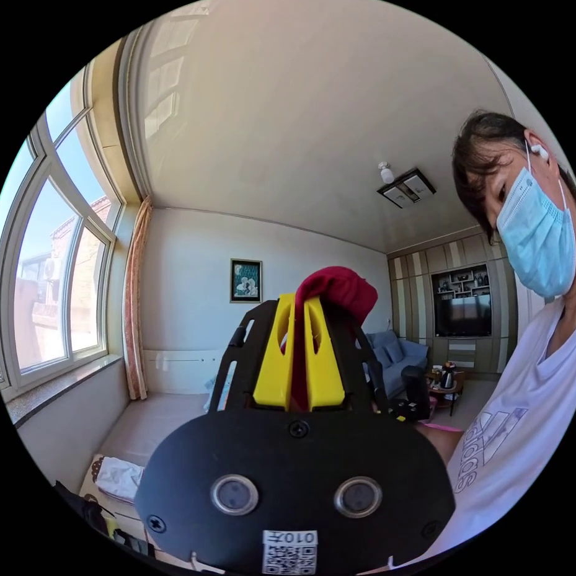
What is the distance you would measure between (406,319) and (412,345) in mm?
915

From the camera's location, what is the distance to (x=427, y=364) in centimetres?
347.9

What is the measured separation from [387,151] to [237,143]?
6.434 feet

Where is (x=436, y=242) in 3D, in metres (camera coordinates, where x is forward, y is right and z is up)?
(3.887, 4.350, 1.397)

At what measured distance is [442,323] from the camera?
3.640 meters

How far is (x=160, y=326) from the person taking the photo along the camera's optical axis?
239.0cm

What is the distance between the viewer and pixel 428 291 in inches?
160.42

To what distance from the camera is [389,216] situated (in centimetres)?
321.3

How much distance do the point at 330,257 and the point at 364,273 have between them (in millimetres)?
1168

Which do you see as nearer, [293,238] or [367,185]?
[367,185]

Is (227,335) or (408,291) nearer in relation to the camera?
(227,335)

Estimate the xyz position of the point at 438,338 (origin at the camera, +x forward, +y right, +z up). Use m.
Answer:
(3.612, 4.162, -1.347)

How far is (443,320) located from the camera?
3.644 meters

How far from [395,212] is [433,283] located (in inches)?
103.45

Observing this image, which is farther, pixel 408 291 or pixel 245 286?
pixel 408 291

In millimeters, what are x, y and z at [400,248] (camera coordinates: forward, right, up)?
(4820, 3607, 1302)

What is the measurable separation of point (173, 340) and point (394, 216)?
16.109 feet

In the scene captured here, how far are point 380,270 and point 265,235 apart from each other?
3.776 meters

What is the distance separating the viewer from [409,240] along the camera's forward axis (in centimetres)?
426.7

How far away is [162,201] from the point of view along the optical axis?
2.544 metres

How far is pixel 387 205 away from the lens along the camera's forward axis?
287.5 cm
